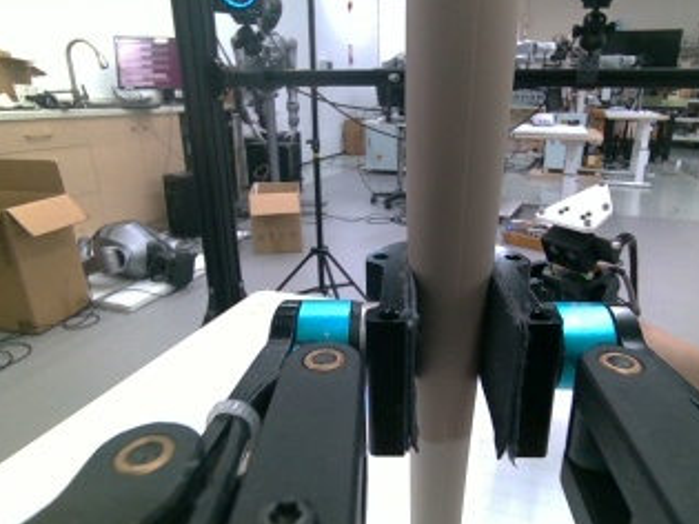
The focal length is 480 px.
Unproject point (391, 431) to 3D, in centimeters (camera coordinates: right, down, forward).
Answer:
(0.7, 2.8, 8.0)

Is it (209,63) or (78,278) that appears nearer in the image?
(209,63)

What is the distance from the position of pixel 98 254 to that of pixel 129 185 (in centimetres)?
85.0

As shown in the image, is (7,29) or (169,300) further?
(7,29)

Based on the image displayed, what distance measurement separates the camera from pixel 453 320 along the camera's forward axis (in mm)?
88

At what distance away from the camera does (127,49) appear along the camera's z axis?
135.99 inches

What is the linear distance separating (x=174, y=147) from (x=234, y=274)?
2.256m

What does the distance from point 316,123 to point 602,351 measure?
1.737 metres

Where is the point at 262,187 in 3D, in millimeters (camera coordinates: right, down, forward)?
(-521, -458, 3030)

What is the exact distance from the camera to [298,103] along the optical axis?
374.8cm

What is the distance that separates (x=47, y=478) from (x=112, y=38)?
3692 mm

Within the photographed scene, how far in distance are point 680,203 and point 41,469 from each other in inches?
190.03

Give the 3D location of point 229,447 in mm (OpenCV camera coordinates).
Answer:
(-15, 23, 61)

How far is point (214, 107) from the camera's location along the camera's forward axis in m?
1.391

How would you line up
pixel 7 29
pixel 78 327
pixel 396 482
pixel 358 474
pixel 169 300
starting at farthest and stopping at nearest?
1. pixel 7 29
2. pixel 169 300
3. pixel 78 327
4. pixel 396 482
5. pixel 358 474

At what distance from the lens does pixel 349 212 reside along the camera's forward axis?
12.604 ft

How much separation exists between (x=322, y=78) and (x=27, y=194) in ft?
5.229

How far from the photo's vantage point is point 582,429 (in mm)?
69

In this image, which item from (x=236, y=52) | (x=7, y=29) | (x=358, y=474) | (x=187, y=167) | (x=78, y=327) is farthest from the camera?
(x=187, y=167)

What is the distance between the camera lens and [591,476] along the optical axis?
2.72 inches

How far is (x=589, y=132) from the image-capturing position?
3326 millimetres

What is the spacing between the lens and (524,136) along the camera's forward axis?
3.303m

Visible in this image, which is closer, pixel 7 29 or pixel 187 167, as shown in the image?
pixel 7 29
